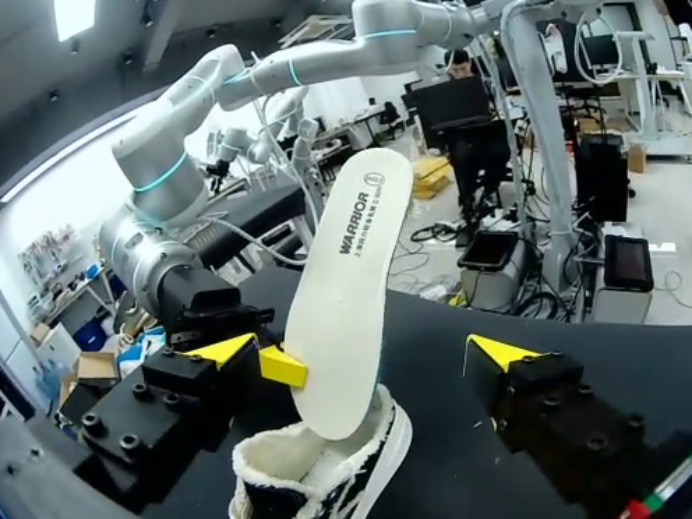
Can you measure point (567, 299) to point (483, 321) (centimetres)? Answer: Approximately 92.6 centimetres.
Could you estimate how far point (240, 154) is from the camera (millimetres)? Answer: 1376 millimetres, roughly.
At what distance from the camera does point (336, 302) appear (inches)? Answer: I'd say 8.7 inches.
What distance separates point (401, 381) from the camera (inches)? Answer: It's about 12.0 inches away.
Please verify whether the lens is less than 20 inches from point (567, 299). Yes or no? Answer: no
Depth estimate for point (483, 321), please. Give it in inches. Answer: Close to 12.8 inches.
